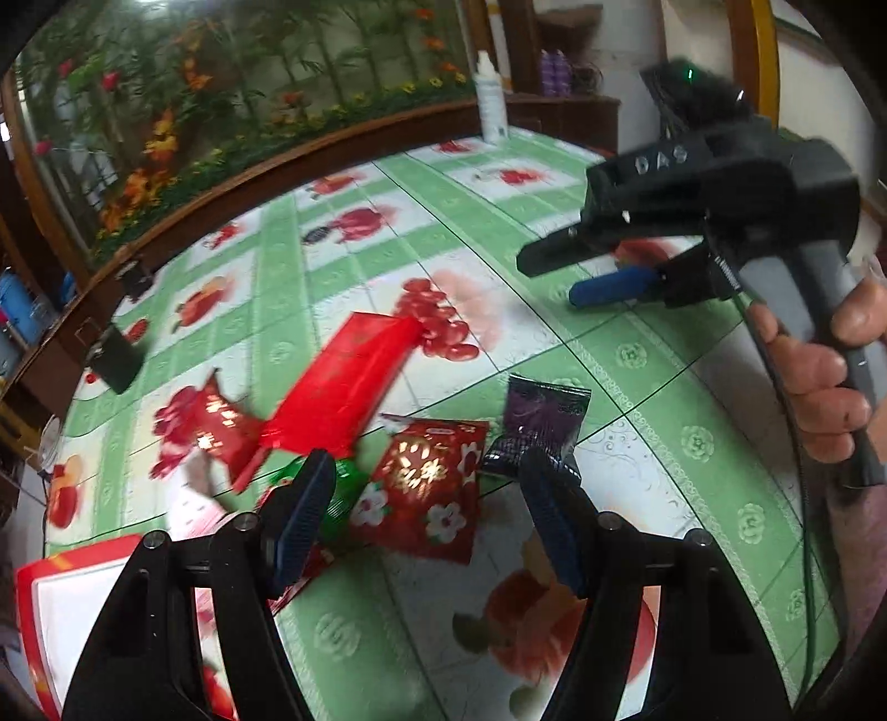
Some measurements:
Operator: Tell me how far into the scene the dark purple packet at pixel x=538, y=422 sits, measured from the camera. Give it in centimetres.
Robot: 15.4cm.
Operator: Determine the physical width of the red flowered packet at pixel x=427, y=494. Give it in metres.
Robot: 0.048m.
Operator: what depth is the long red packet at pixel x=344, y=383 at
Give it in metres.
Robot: 0.183m.
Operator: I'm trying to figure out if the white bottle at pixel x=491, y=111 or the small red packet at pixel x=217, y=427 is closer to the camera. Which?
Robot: The small red packet.
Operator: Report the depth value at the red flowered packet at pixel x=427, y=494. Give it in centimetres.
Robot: 13.9cm.
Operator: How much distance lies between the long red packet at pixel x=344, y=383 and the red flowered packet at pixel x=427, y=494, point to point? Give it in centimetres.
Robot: 7.8cm.
